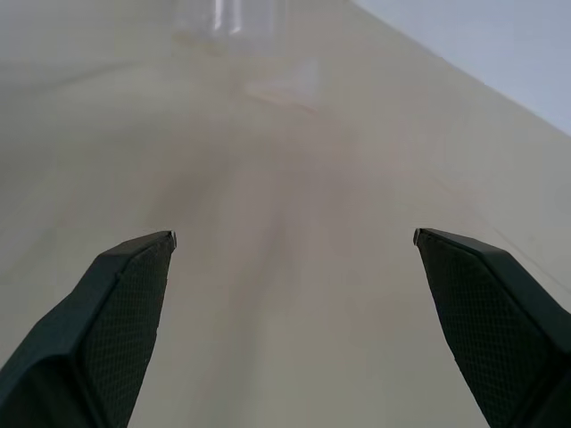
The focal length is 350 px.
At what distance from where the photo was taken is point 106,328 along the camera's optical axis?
0.204 ft

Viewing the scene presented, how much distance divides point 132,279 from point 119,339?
12mm

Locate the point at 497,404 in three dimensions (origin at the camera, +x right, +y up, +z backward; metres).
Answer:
(0.042, -0.037, -0.067)

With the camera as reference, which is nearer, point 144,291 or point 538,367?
point 538,367

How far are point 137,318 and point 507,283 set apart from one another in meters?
0.07

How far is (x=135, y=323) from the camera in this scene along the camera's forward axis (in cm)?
7.4

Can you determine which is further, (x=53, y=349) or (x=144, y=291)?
(x=144, y=291)

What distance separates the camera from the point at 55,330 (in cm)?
5.7

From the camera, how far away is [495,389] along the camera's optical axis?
0.222 feet

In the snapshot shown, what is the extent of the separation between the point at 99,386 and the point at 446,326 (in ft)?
0.25

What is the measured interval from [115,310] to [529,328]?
73 millimetres

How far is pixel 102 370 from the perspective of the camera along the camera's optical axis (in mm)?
61

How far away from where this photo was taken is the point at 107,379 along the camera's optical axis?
0.205ft

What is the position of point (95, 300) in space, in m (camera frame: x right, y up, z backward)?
(-0.033, -0.015, -0.062)

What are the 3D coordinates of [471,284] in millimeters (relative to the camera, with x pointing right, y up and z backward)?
(40, -15, -74)

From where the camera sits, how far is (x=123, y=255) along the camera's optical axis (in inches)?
2.90

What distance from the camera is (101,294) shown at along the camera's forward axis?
0.206 feet

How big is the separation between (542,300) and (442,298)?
1.08 inches

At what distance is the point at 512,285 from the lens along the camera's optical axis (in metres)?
0.07
